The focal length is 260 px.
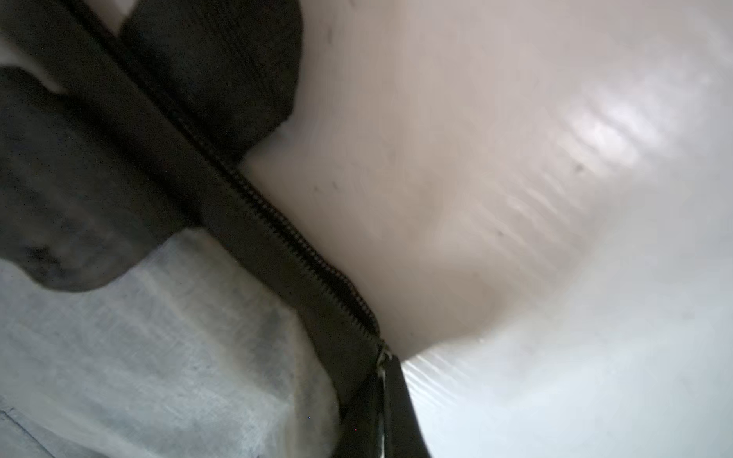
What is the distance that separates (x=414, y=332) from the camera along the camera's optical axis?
0.090m

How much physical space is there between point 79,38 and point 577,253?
0.126m

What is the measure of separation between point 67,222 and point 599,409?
0.159 m

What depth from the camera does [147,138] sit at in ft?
0.218

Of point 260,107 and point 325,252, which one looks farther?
point 325,252

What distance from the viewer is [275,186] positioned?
0.078 meters

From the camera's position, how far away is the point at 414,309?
8.6 cm

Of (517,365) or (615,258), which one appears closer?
(615,258)

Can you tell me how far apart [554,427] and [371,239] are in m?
0.088

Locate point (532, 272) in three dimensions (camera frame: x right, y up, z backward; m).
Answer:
(0.044, -0.011, -0.069)

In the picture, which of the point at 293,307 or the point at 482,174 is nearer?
the point at 482,174

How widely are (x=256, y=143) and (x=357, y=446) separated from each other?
73mm

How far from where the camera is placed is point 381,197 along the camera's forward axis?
7.2 centimetres

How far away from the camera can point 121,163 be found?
0.067 meters

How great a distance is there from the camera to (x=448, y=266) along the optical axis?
75 millimetres

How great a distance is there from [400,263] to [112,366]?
11.5 centimetres

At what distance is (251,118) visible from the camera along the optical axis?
6.5 cm

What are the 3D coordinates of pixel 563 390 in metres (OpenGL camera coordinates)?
(0.062, -0.047, -0.082)

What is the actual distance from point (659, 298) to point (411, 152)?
6.7 cm

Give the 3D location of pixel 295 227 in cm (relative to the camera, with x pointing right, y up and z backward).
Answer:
(-2.2, 0.1, -8.0)

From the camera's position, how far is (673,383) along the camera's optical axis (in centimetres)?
7.0
